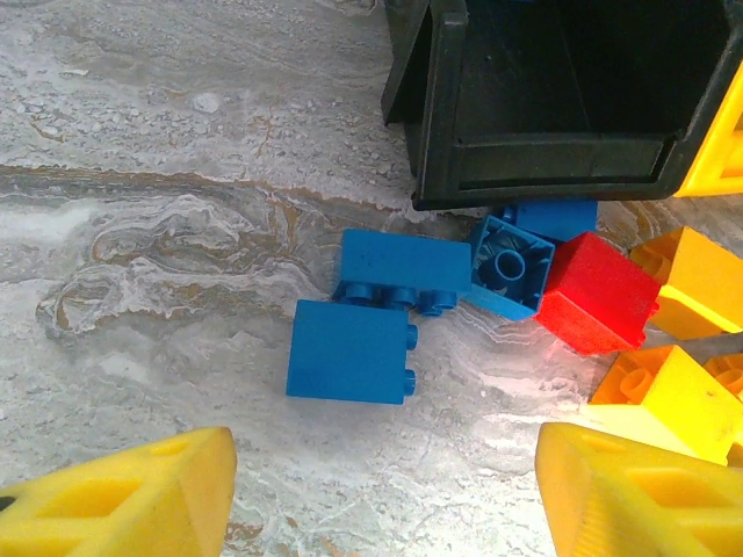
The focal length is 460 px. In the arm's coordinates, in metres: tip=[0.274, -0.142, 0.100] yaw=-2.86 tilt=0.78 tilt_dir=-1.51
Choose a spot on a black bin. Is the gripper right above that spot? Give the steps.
Black bin: at (525, 99)
Where the gripper would land: (334, 438)
Offset right in the image: about 0.090 m
Offset up in the image: about 0.163 m
Image right, in the arm's axes = (cos(yaw), sin(yaw)) = (cos(-2.86), sin(-2.86)) = (-0.961, -0.278)
Image up, in the arm's axes = (-sin(yaw), cos(yaw)) = (0.278, -0.961)
Move = offset right * image right + offset up * image up = 0.090 * (-0.961, -0.278) + 0.163 * (0.278, -0.961) = (-0.041, -0.182) m
New position = tip + move = (0.274, -0.142) + (-0.041, -0.182) = (0.233, -0.324) m
Distance to move = sqrt((-0.041)^2 + (-0.182)^2) = 0.187 m
Lined up (within 0.02 m)? 0.187 >= 0.02, so no
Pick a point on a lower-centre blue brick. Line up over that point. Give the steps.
Lower-centre blue brick: at (350, 348)
Where the gripper would land: (334, 438)
Offset right in the image: about 0.000 m
Offset up in the image: about 0.029 m
Image right, in the arm's axes = (cos(yaw), sin(yaw)) = (cos(-2.86), sin(-2.86)) = (-0.961, -0.278)
Image up, in the arm's axes = (-sin(yaw), cos(yaw)) = (0.278, -0.961)
Move = offset right * image right + offset up * image up = 0.000 * (-0.961, -0.278) + 0.029 * (0.278, -0.961) = (0.008, -0.028) m
New position = tip + move = (0.274, -0.142) + (0.008, -0.028) = (0.282, -0.170) m
Distance to move = sqrt(0.008^2 + (-0.028)^2) = 0.029 m
Already lined up (within 0.02 m)? 0.029 >= 0.02, so no
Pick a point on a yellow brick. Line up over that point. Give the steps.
Yellow brick: at (700, 275)
Where the gripper would land: (334, 438)
Offset right in the image: about 0.147 m
Offset up in the image: about 0.065 m
Image right, in the arm's axes = (cos(yaw), sin(yaw)) = (cos(-2.86), sin(-2.86)) = (-0.961, -0.278)
Image up, in the arm's axes = (-sin(yaw), cos(yaw)) = (0.278, -0.961)
Move = offset right * image right + offset up * image up = 0.147 * (-0.961, -0.278) + 0.065 * (0.278, -0.961) = (-0.123, -0.103) m
New position = tip + move = (0.274, -0.142) + (-0.123, -0.103) = (0.151, -0.245) m
Distance to move = sqrt((-0.123)^2 + (-0.103)^2) = 0.160 m
Already lined up (within 0.02 m)? 0.160 >= 0.02, so no
